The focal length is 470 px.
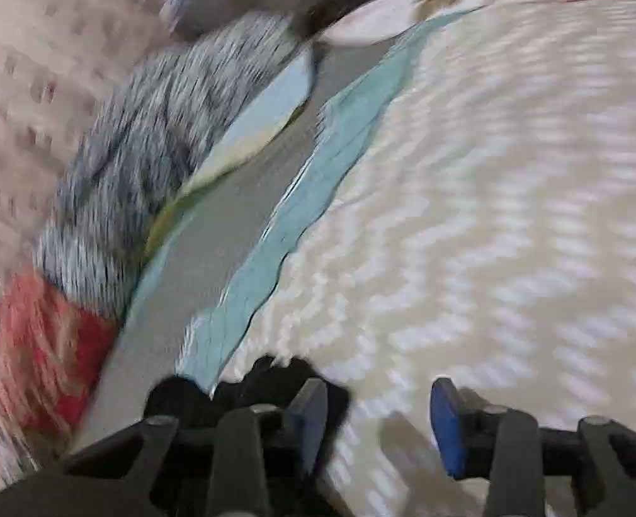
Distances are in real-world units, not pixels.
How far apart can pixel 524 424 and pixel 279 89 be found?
0.570 m

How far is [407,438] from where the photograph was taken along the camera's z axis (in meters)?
0.182

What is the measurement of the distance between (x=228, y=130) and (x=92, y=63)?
80.6 cm

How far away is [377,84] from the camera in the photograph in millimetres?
382

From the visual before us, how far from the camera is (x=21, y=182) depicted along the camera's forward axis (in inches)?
43.39

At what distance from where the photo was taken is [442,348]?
19.3cm

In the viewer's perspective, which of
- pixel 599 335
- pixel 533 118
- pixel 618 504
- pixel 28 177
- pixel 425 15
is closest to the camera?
pixel 618 504

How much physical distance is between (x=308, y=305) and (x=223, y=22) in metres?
0.876

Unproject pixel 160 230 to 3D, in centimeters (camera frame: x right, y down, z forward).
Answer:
(-23.2, -4.3, 66.5)

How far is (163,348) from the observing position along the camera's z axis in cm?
47.3

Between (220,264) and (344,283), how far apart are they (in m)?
0.209

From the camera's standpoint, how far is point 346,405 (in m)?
0.221

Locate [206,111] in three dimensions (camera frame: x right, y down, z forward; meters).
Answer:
(-0.163, -0.211, 0.643)

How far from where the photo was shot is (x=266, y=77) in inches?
24.57

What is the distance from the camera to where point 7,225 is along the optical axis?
1.103 metres

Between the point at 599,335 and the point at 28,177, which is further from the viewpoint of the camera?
the point at 28,177

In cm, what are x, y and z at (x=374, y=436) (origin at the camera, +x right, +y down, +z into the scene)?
(2.4, 7.9, 19.6)

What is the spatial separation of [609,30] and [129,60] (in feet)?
4.177

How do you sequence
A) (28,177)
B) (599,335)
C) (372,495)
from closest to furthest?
(599,335), (372,495), (28,177)

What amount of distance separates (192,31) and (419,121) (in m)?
1.055

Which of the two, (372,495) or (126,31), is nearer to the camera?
(372,495)

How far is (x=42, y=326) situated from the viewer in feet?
2.083

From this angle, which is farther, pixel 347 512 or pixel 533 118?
pixel 533 118
